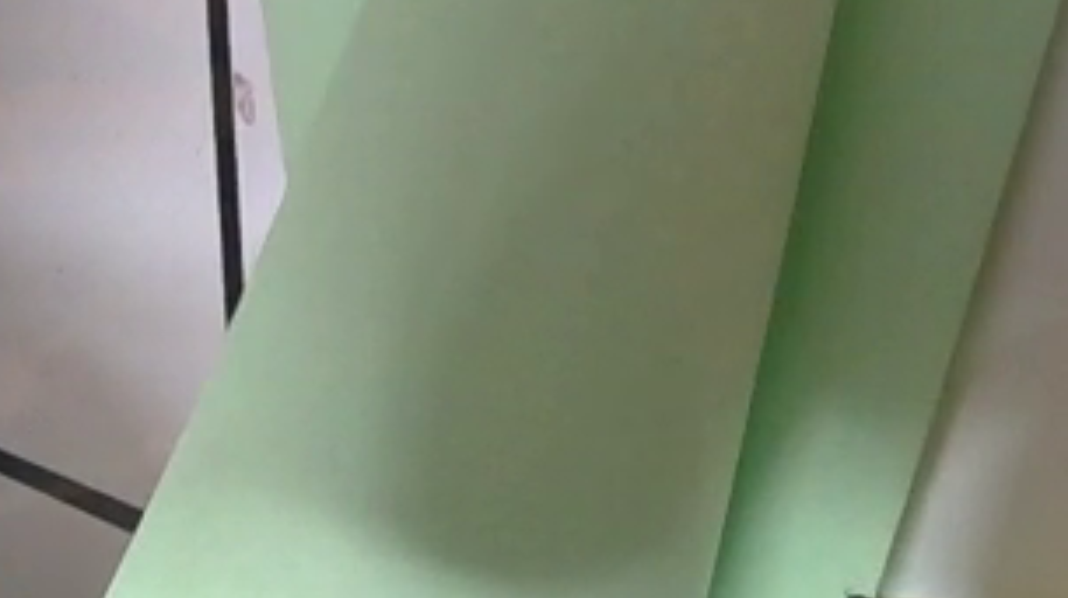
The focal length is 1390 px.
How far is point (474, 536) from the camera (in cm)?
11.1
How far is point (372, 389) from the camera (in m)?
0.11
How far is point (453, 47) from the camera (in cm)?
10.7
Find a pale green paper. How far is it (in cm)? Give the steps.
Position in the image: (428, 540)
Edges: (247, 295), (746, 405)
Span in pixels = √((746 - 247)² + (405 - 295)²) = 511 px
Actual span ≈ 4.0 cm
Distance = focal length × actual span / span in pixels = 1390 × 4.0 / 511 = 10.9 cm
